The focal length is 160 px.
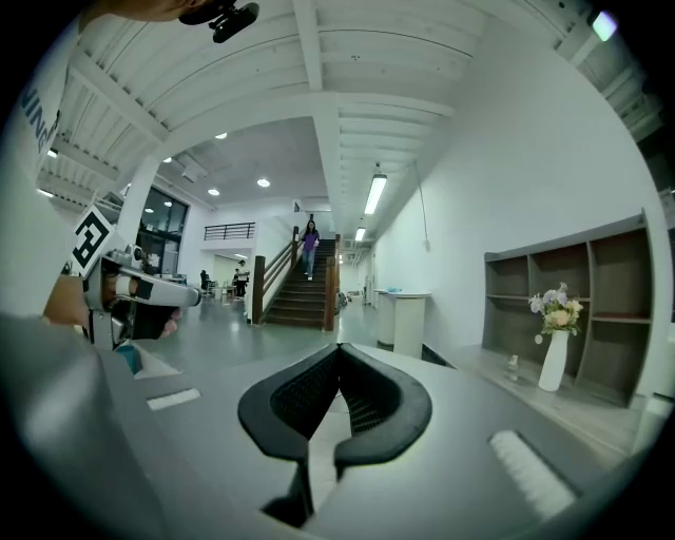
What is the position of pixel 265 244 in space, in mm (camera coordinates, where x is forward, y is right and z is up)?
(3123, -1542, 475)

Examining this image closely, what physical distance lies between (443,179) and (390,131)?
2.821ft

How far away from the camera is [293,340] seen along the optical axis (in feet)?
6.891

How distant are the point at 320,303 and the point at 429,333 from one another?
2.079m

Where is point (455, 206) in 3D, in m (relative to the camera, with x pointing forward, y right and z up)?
(1.197, 1.048, 0.549)

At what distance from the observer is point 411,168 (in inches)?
81.45

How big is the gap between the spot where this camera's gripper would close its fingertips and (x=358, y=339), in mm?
2353

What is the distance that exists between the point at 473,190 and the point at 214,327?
377.2 cm

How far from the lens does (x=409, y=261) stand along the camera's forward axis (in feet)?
7.599

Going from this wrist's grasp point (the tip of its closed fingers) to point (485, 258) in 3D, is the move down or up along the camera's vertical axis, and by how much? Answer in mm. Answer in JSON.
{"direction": "up", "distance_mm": 101}

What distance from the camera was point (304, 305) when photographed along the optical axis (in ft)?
10.245

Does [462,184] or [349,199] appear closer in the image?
[462,184]

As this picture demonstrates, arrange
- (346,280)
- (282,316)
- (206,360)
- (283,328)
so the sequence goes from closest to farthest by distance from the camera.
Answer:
(206,360) → (283,328) → (282,316) → (346,280)

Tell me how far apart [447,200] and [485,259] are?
0.818 m

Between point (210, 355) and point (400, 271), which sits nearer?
point (210, 355)

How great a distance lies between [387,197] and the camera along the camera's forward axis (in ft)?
10.018

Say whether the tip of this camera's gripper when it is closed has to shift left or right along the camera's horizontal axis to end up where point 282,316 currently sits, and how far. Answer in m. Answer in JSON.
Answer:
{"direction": "left", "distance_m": 1.095}

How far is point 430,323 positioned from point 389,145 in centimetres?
224.9

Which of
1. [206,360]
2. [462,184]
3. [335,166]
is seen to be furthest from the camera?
[335,166]

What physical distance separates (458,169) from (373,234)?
11.554 ft

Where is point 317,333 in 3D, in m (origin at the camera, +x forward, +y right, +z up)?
(2.425, -0.339, -1.078)

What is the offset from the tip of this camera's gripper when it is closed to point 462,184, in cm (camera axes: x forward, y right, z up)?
(94.7, 105.1, 75.5)

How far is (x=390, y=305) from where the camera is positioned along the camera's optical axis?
197.6cm

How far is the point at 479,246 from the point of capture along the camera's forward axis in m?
0.937

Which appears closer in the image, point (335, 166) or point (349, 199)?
point (335, 166)

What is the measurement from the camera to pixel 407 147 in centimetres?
169.7

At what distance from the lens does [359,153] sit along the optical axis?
190.5 cm
